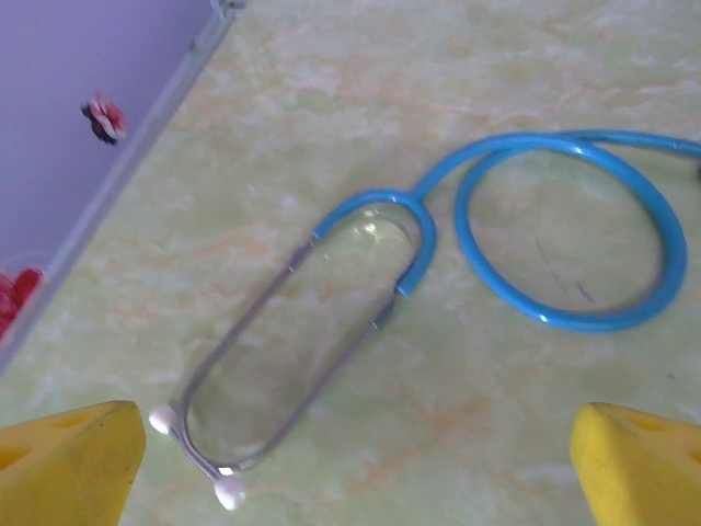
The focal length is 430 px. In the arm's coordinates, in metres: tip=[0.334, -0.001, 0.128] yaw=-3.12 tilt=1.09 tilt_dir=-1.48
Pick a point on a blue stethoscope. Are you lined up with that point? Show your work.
Blue stethoscope: at (169, 419)
Where the gripper would land if lowered straight down: (392, 468)
Offset right in the picture: about -0.108 m
Offset up in the picture: about 0.021 m
Picture right, in the arm's axes = (cos(yaw), sin(yaw)) = (cos(-3.12), sin(-3.12)) = (-1.000, -0.022)
Picture up, in the arm's axes = (-sin(yaw), cos(yaw)) = (0.022, -1.000)
Move = offset right * picture right + offset up * picture up = -0.108 * (-1.000, -0.022) + 0.021 * (0.022, -1.000) = (0.108, -0.019) m
New position = tip + move = (0.334, -0.001) + (0.108, -0.019) = (0.442, -0.020) m
Distance to move = sqrt(0.108^2 + (-0.019)^2) = 0.110 m
Lined up (within 0.02 m)? 0.110 >= 0.02, so no
